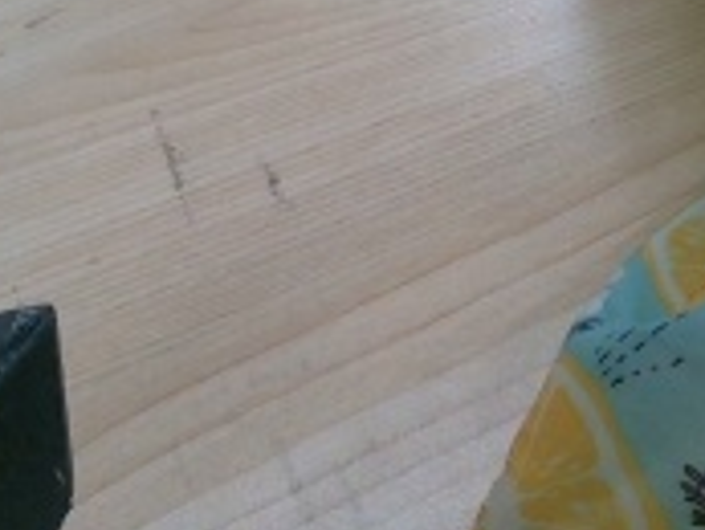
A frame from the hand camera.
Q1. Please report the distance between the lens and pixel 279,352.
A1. 7.1 in

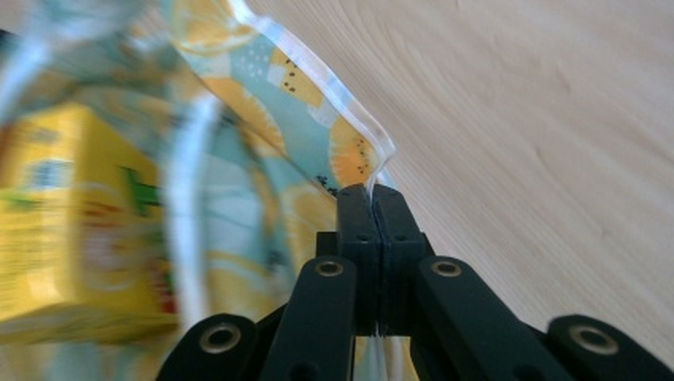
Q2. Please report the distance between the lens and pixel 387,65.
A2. 9.6 in

